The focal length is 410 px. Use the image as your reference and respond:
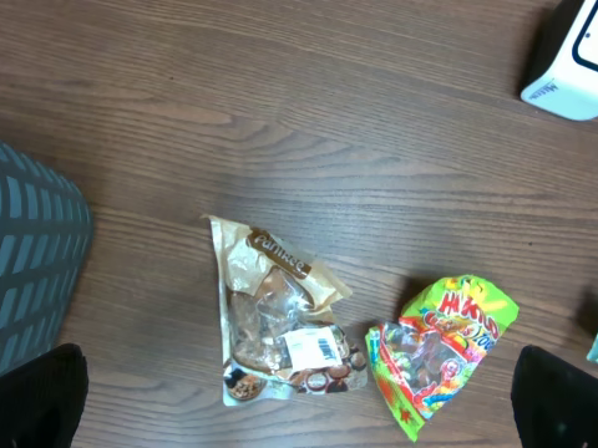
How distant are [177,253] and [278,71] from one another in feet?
0.72

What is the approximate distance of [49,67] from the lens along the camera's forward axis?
1.337 ft

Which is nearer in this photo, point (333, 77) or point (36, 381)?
point (36, 381)

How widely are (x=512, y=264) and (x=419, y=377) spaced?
17.1 cm

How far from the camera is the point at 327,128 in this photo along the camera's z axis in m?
0.44

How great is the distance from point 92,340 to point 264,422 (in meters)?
0.20

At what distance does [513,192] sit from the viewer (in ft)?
1.50

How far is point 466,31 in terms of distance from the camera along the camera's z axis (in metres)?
0.46

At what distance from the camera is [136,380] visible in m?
0.41

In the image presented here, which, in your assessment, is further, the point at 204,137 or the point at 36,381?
the point at 204,137

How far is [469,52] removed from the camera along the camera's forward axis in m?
0.46

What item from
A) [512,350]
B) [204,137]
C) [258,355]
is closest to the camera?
[258,355]

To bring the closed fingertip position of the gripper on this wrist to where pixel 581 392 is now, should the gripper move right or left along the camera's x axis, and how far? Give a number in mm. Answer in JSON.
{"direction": "right", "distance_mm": 54}

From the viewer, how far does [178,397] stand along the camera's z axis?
1.364ft

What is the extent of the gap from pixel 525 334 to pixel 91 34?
57.0 centimetres

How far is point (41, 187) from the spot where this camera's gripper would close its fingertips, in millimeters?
263

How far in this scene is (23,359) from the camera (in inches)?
12.54

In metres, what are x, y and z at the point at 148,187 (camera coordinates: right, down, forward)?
(-0.155, -0.038, 0.416)

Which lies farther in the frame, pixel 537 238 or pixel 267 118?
pixel 537 238

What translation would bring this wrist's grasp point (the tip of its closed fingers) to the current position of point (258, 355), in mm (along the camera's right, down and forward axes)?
(-38, 95, 300)

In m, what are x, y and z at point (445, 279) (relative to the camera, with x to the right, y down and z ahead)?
(0.147, 0.056, 0.407)

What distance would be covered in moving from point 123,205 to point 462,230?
1.197 feet

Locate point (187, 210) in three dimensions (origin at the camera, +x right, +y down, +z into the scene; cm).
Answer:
(-11.6, -1.4, 42.0)

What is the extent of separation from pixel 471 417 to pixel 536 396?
43.3 cm

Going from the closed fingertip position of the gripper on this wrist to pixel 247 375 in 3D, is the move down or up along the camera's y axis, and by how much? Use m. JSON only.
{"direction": "down", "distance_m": 0.119}

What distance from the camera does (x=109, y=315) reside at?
1.346 ft

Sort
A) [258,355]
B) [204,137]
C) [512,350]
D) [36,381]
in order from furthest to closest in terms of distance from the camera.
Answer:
[512,350]
[204,137]
[258,355]
[36,381]
